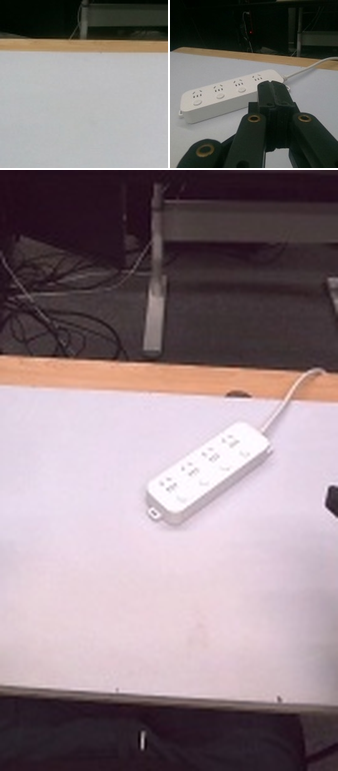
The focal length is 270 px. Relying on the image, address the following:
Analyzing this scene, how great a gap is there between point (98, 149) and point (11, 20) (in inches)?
78.31

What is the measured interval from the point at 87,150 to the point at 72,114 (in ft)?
0.196

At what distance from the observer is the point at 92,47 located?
533mm

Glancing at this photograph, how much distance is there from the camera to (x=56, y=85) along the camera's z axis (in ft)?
1.224

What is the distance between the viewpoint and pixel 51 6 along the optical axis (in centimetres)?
204.7

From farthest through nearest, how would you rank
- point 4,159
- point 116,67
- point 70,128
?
point 116,67 > point 70,128 > point 4,159

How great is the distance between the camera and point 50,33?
84.67 inches

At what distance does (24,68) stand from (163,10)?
1684mm

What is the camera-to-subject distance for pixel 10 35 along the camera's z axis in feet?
6.977

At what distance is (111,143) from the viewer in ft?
0.929

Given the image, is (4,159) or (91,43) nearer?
(4,159)

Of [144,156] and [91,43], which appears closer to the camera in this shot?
[144,156]

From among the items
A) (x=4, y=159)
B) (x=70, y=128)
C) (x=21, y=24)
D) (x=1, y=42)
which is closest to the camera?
(x=4, y=159)

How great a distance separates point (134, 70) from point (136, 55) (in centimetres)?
6.0

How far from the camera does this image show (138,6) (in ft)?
6.123

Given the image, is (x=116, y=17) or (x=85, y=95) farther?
(x=116, y=17)

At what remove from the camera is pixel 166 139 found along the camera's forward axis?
0.293m

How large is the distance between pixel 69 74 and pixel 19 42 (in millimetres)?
190

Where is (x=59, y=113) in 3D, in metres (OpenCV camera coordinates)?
(-0.029, 0.034, 0.321)

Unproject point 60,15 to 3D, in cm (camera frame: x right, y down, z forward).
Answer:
(-17.8, -52.8, 208.6)

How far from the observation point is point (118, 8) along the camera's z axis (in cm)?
184.8

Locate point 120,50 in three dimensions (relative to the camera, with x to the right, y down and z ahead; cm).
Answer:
(7.1, -6.4, 52.2)

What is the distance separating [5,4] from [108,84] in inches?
73.14
